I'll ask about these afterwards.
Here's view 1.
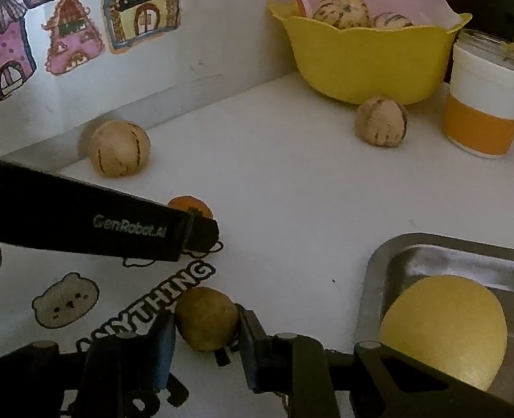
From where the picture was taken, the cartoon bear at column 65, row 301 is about 18 centimeters away.
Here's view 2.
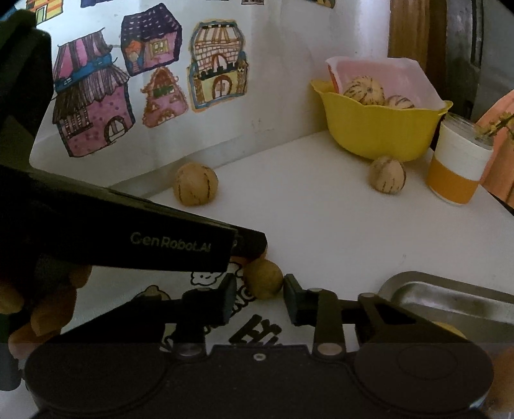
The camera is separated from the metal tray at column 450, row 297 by 14 centimeters.
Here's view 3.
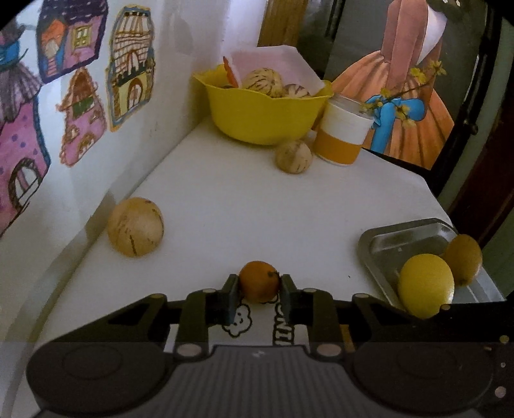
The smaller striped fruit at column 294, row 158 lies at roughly 29 centimeters from the camera.
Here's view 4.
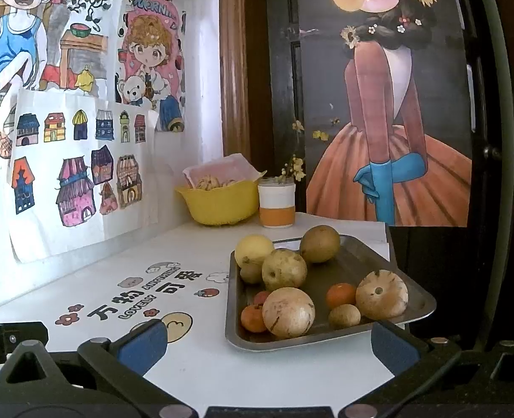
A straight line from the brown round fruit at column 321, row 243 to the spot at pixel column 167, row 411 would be 39 centimeters long.
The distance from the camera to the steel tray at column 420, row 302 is 27 centimeters.
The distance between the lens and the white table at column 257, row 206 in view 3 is 25 centimeters.
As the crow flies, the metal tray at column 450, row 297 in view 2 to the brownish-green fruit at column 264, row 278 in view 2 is 15 centimeters.
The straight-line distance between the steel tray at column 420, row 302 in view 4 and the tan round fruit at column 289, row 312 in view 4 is 13 centimeters.
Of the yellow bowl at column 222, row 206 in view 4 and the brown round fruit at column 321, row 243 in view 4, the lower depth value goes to the brown round fruit.
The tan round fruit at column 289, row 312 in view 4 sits 25 centimeters from the camera.
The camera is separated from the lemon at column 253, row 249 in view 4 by 42 centimeters.
